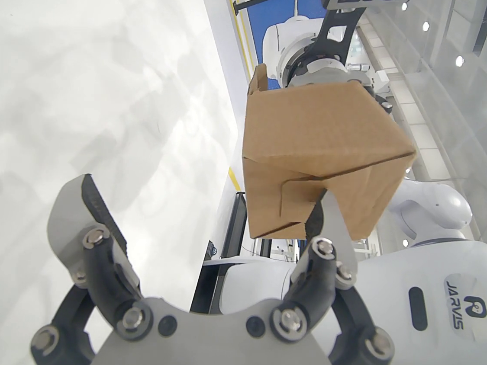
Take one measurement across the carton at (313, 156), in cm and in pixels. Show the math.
True size ≈ 7.9 cm
Edge pixels: (242, 150), (411, 165)
Size in the image = √((411 − 242)² + (165 − 150)²) = 170 px
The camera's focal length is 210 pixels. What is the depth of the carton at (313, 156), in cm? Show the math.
Depth = focal length × true size / size in the image = 210 × 7.9 / 170 = 9.8 cm
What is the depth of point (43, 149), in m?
0.177
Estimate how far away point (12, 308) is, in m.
0.151
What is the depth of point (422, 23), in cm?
371.1
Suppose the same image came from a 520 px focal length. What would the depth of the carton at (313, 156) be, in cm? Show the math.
Depth = focal length × true size / size in the image = 520 × 7.9 / 170 = 24.2 cm
